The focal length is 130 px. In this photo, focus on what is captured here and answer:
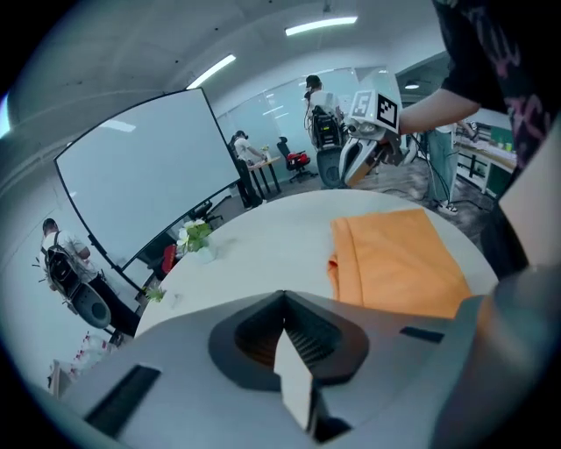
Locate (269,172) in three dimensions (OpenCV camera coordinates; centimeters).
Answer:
(-30.0, -142.5, 333.3)

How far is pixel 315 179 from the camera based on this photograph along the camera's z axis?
294.6cm

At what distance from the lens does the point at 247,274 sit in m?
0.322

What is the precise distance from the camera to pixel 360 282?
0.180 meters

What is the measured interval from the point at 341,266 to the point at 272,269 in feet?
0.533

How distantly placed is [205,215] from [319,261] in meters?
3.158

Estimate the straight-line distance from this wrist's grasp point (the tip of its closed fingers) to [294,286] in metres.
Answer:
0.161

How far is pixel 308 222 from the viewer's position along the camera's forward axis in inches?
16.29

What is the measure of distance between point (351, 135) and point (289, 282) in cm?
35.7

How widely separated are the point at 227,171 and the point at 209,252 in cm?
87.4

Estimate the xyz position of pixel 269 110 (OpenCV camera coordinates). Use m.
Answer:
(-0.277, -2.826, 2.617)

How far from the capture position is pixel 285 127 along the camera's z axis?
2827 millimetres

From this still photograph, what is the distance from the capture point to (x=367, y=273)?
0.187m

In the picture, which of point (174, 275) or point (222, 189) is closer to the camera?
point (174, 275)

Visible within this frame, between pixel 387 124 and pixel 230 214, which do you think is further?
pixel 230 214

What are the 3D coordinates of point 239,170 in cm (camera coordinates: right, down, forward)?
(-37.6, -50.8, 112.3)

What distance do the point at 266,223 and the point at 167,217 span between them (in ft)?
2.522

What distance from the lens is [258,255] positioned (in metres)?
0.368

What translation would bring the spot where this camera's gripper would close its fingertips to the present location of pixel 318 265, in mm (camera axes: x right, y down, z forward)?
(74, 32, 163)

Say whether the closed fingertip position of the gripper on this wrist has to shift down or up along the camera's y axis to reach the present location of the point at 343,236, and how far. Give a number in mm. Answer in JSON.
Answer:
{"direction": "up", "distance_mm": 32}

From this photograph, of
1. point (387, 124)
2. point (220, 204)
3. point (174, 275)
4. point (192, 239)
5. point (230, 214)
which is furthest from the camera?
point (220, 204)

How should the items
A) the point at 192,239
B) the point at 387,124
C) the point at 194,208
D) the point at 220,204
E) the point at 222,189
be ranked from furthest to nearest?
1. the point at 220,204
2. the point at 222,189
3. the point at 194,208
4. the point at 192,239
5. the point at 387,124

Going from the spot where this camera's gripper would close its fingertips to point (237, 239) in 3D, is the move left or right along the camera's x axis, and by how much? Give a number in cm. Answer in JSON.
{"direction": "left", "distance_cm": 17.2}

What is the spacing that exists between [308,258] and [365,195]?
12.85 inches

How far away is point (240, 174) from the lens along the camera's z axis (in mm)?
1136

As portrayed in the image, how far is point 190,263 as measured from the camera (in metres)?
0.456
